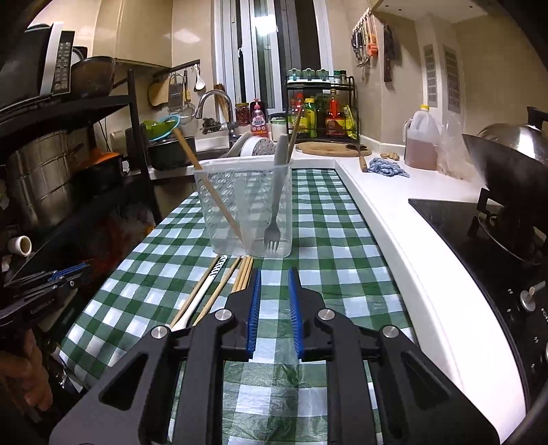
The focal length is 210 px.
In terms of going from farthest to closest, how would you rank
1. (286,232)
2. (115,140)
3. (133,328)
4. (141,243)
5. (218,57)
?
1. (218,57)
2. (115,140)
3. (141,243)
4. (286,232)
5. (133,328)

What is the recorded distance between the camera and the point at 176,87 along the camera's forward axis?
1101 millimetres

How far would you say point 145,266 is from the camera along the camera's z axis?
32.7 cm

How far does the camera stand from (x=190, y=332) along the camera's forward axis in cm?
7.2

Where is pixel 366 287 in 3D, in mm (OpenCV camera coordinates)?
(129, 88, 263)

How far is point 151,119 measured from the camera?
3.986 feet

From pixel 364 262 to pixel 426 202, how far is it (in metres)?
0.209

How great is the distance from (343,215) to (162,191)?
0.802 m

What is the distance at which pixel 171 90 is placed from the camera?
1.109 m

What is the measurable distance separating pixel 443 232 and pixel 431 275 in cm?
12.0

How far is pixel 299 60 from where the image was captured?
105.4 cm

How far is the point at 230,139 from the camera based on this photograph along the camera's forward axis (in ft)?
3.723

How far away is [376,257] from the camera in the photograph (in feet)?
1.039

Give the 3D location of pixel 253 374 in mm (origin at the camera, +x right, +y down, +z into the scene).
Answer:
(-21, 153, 172)

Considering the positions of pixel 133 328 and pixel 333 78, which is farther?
pixel 333 78

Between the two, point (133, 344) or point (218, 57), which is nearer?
point (133, 344)

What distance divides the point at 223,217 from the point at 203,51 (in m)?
1.368
